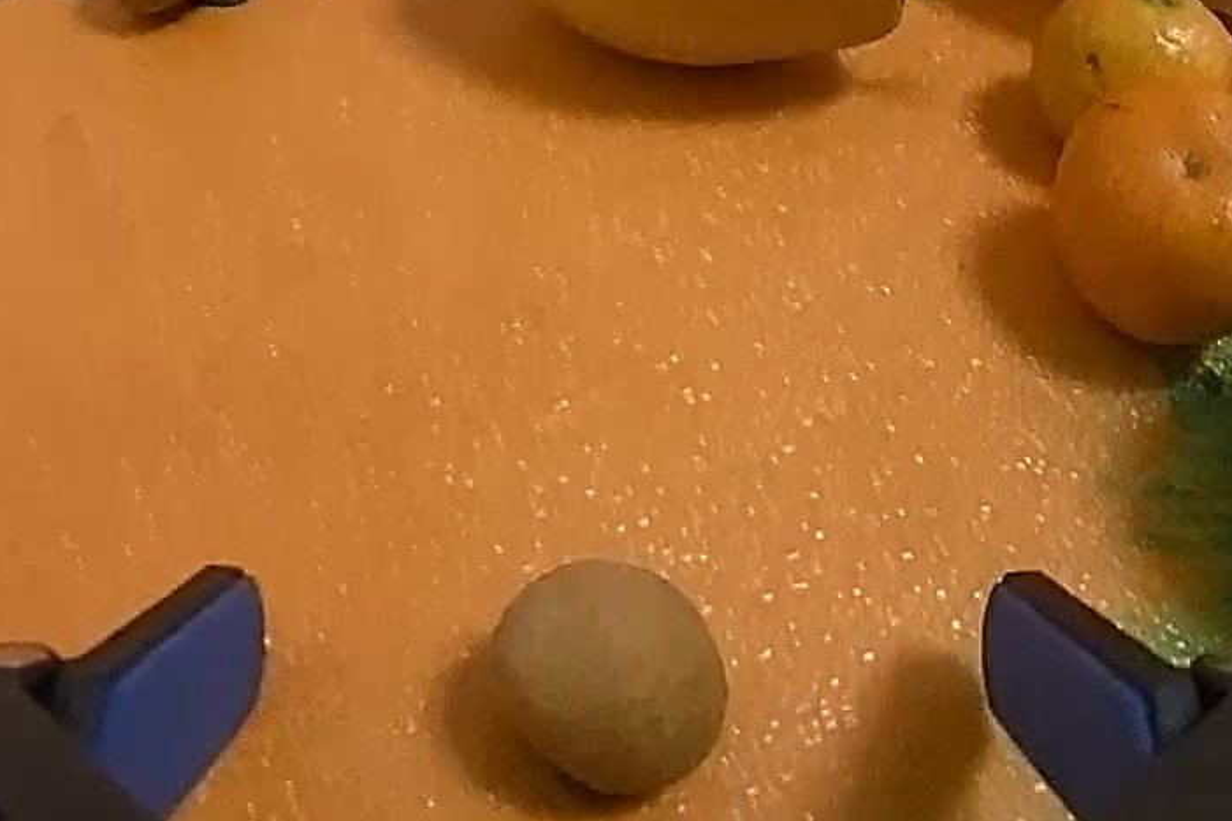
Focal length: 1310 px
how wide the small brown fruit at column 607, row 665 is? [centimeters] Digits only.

2.4

